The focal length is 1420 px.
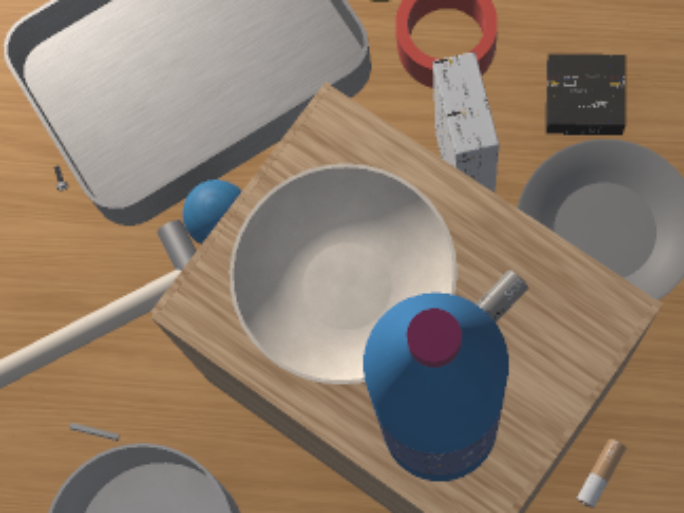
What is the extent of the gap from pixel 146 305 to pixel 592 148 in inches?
18.05

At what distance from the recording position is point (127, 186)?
1.431 metres

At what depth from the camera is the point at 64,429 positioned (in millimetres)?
1371

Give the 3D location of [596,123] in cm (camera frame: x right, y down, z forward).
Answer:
(24.8, -12.9, 138.4)

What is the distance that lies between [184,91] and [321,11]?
16.2cm

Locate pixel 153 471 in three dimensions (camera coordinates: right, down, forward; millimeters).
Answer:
(-180, 205, 1349)

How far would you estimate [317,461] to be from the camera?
1.343 metres

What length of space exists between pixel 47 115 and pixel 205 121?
0.533ft

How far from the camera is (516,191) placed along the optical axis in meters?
1.401

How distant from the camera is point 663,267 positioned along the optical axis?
135.6 cm

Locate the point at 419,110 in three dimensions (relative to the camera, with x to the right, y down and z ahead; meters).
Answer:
(0.078, -0.146, 1.432)

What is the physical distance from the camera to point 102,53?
57.96 inches

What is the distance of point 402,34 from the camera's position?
140.3cm

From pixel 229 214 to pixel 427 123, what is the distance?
35.8 centimetres

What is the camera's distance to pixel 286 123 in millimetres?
1405

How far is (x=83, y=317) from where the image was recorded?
138.0 cm
